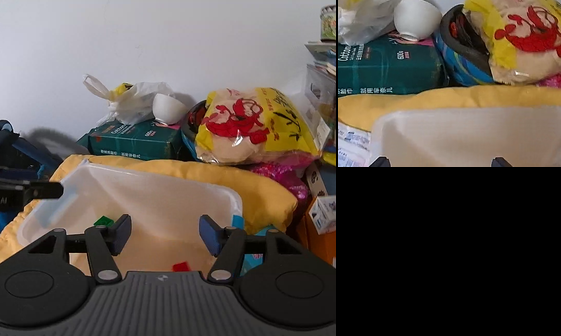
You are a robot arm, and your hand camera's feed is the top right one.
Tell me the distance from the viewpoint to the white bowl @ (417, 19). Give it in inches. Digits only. 18.7
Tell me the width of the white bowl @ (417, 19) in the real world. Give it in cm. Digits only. 9.1
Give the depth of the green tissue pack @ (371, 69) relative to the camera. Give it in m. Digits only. 0.439
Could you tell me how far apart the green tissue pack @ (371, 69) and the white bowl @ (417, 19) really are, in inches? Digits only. 5.2
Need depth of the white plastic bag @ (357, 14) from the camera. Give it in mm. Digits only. 410
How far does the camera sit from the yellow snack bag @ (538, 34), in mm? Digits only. 392
